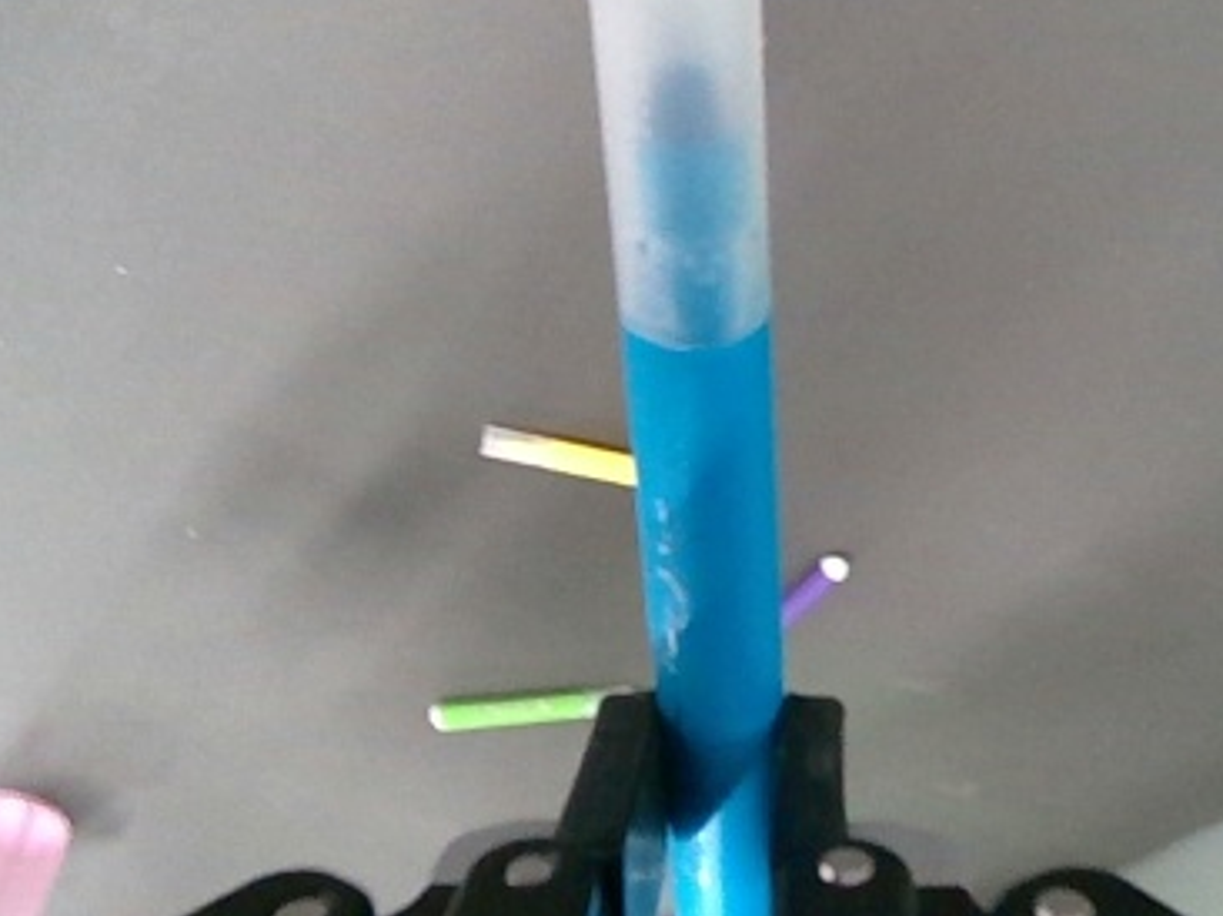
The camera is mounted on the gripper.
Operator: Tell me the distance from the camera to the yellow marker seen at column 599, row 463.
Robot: 678mm
